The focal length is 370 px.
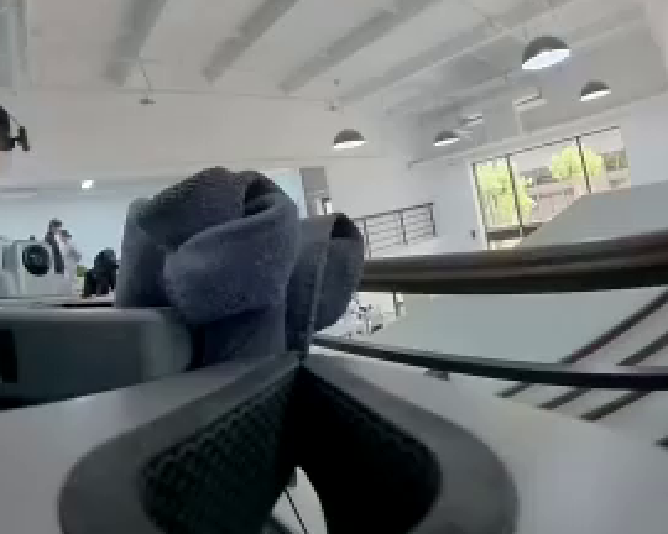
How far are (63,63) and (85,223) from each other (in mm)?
2270

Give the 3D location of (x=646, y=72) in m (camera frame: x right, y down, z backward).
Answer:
(5.059, -2.760, -4.429)

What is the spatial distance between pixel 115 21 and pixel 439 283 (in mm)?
4457

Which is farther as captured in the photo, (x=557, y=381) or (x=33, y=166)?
(x=33, y=166)

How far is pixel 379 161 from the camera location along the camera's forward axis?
19.495 feet

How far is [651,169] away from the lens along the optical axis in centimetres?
505.6

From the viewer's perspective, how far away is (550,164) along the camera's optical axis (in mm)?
5587

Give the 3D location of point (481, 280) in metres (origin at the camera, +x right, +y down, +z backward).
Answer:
(0.271, 0.031, -0.680)

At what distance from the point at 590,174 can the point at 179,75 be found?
6829 millimetres

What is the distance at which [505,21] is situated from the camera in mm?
4112

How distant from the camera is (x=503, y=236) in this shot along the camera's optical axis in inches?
240.61

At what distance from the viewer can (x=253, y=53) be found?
446.9 centimetres

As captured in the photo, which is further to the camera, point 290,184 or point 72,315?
point 290,184

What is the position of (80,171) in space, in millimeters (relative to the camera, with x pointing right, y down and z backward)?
(-3476, -1163, -4364)

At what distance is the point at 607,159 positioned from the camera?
17.534 feet

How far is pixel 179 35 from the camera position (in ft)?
12.503

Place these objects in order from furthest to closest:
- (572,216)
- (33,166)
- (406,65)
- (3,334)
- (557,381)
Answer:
(406,65), (33,166), (572,216), (557,381), (3,334)

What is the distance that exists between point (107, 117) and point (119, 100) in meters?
0.313

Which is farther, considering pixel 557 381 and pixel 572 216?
pixel 572 216

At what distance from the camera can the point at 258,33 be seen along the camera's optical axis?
389.3 cm

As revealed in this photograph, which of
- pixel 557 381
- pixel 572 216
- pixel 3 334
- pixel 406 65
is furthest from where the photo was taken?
pixel 406 65

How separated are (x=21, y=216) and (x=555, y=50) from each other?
6961 millimetres

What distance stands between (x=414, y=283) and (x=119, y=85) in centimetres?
549.5
